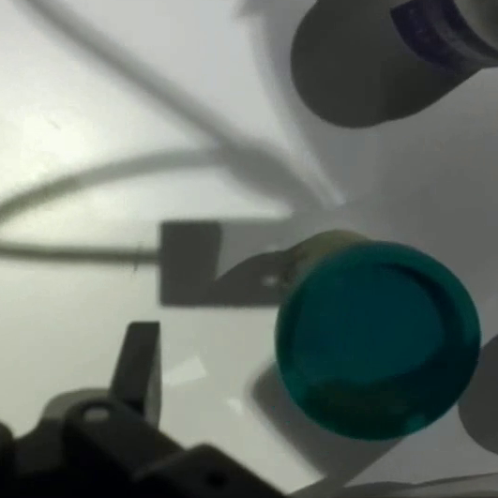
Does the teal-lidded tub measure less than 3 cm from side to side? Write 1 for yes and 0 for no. 0
